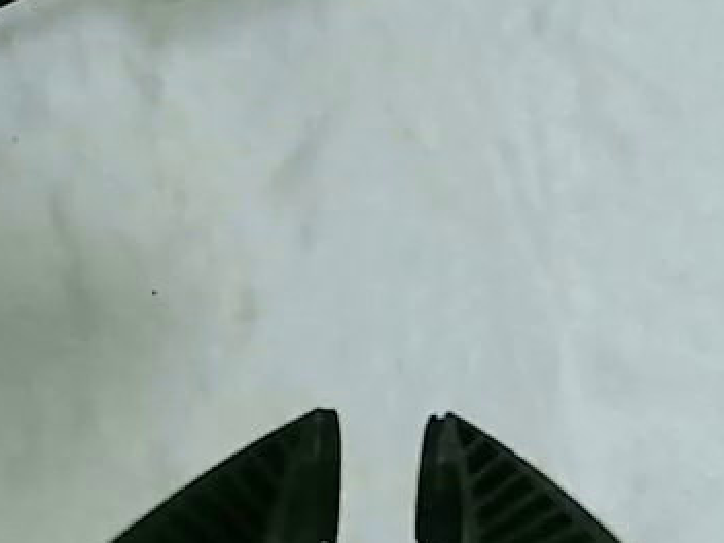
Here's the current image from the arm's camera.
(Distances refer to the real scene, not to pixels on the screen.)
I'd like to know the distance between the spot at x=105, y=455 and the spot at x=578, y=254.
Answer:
Approx. 4.5 in
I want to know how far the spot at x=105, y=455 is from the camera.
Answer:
Approx. 8.2 in
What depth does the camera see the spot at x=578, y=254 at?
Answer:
Approx. 8.3 in
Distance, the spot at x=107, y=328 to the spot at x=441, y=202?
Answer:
Approx. 3.1 in
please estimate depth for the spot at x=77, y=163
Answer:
Approx. 8.3 in
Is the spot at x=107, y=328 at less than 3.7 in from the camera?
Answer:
No
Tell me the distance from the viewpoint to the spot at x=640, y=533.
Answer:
Approx. 8.2 in
